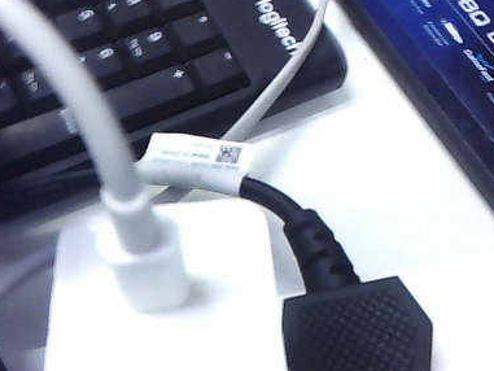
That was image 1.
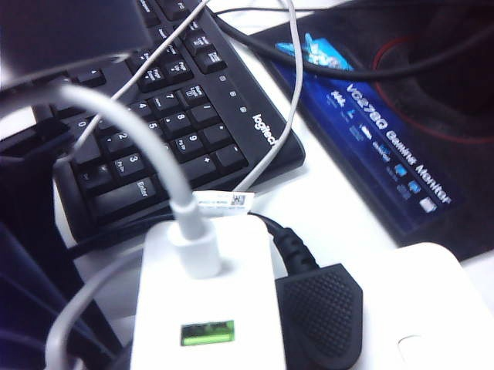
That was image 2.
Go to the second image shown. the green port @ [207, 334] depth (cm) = 8.5
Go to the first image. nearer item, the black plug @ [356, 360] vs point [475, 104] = black plug @ [356, 360]
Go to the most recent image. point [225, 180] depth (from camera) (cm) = 21.6
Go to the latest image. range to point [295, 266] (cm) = 14.4
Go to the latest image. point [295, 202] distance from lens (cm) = 22.9
